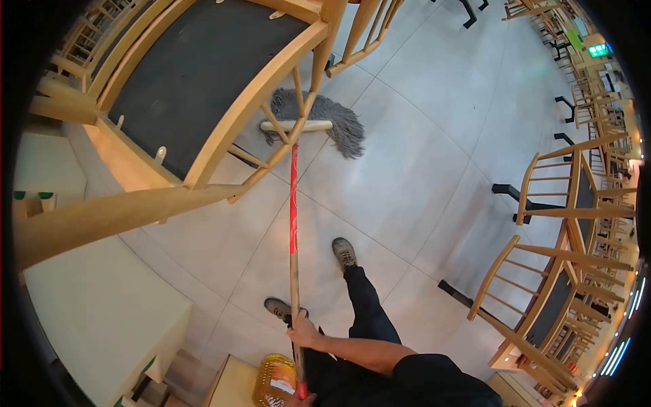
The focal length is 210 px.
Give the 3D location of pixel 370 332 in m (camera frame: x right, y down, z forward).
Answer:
(0.112, 0.363, 0.549)

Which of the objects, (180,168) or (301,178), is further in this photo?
(301,178)

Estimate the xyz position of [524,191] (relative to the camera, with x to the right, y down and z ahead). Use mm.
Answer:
(976, -104, 726)

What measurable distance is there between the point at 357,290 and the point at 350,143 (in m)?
0.722

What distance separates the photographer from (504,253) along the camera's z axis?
29.48 inches

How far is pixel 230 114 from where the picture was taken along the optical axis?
228 millimetres

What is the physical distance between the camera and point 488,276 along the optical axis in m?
0.755

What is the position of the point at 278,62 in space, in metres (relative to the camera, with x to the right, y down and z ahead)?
(-0.076, -0.207, 0.228)

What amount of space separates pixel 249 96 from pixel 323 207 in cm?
85.7

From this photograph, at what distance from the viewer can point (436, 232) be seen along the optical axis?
1.169 m

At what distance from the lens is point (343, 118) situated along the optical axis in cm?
102.7

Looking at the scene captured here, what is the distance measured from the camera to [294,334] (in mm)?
468

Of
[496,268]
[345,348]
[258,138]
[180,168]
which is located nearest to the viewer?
[180,168]

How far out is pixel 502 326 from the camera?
52.3cm

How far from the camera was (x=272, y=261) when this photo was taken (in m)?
1.100

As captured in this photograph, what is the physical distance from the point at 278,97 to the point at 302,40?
0.859 m

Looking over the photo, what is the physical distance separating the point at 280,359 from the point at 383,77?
6.331 ft

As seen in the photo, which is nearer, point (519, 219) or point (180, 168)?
point (180, 168)

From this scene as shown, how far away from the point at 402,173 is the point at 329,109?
529 mm

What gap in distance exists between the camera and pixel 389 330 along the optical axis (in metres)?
0.558

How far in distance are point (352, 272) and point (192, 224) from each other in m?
0.893

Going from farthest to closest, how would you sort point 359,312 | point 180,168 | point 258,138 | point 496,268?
point 258,138, point 496,268, point 359,312, point 180,168
